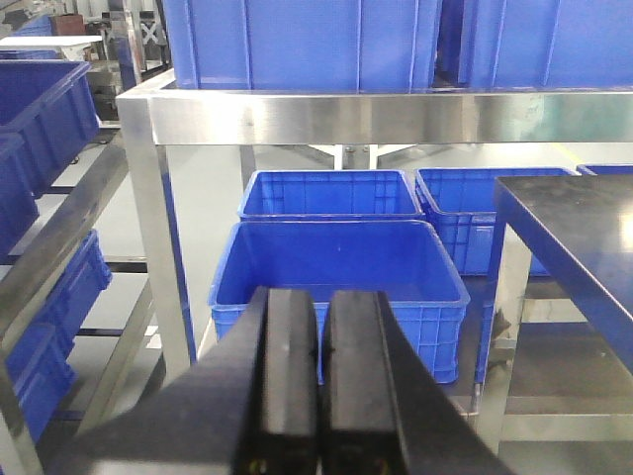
Question: What's the 3D distance the surface at (570, 437) to the surface at (387, 422), in m?
Answer: 0.901 m

Question: Out of the surface at (241, 99) and the surface at (169, 373), which one is the farther away?
Answer: The surface at (169, 373)

Question: I want to know how far the surface at (387, 422) is from the camera. I need it in m.
Answer: 0.073 m

Question: What's the depth of the surface at (154, 384) in this frame, in m?
Answer: 1.272 m

Question: i need the depth for the surface at (45, 167)
I need it in m.
Answer: 1.039 m

